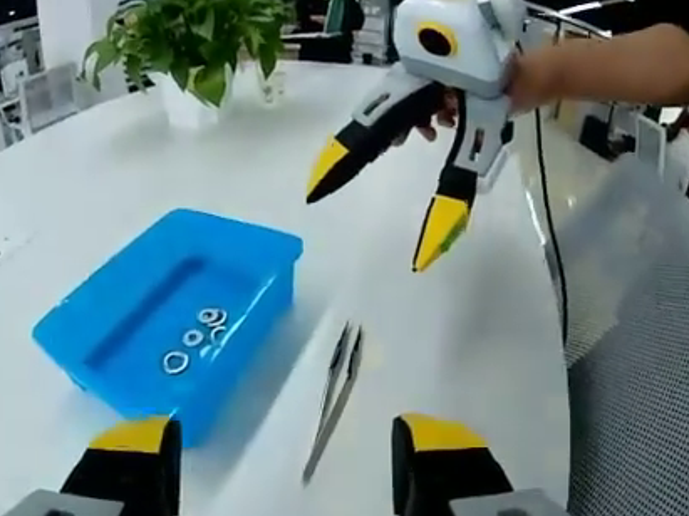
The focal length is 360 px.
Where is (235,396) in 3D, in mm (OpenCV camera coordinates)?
(-67, 89, 206)

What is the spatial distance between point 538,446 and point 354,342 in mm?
158

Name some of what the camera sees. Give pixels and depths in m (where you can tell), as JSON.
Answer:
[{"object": "tweezers", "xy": [331, 394], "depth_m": 0.216}, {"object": "container", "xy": [101, 319], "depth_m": 0.209}, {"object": "mesh chair", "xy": [679, 412]}]

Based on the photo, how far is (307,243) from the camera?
34.5 centimetres

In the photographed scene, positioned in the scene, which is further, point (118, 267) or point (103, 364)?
point (118, 267)

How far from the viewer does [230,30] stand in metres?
0.486

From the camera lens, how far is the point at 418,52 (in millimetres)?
206

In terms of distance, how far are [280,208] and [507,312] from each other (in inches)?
10.36

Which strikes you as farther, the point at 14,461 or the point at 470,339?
the point at 470,339

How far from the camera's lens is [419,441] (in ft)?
0.300

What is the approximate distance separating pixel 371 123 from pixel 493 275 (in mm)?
195

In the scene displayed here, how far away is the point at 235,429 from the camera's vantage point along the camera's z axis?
7.34 inches

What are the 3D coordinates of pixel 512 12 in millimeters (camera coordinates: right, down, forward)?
(108, -143, 157)

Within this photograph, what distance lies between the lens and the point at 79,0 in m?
1.713

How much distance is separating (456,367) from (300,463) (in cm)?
13.0

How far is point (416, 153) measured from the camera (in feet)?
1.908

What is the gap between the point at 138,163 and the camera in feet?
1.572

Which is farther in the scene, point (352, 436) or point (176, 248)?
point (176, 248)
